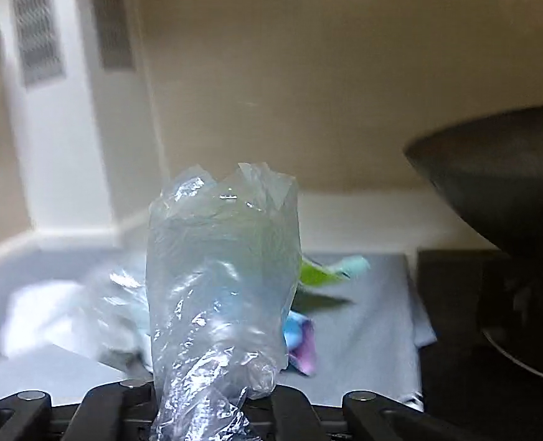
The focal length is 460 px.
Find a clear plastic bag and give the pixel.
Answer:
(221,275)

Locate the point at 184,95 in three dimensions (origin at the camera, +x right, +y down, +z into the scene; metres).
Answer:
(-0.123, -0.183, 0.651)

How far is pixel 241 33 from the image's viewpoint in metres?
0.604

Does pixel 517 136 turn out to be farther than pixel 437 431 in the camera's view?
Yes

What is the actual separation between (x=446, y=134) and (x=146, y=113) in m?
0.430

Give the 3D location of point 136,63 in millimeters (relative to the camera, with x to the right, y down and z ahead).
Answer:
(-189, -232, 629)

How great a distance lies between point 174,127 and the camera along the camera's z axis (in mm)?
670

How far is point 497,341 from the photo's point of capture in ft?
1.024

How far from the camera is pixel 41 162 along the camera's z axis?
580 millimetres

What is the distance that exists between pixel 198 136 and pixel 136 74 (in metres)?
0.130

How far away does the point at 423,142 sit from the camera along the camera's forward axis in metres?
0.382

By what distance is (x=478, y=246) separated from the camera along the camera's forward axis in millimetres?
549

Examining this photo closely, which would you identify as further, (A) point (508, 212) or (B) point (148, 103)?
(B) point (148, 103)

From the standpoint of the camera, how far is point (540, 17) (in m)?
0.493

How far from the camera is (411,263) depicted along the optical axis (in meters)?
0.489

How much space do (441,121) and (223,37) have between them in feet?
1.028

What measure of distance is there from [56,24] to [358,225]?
1.561 feet

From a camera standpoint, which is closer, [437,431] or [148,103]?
[437,431]
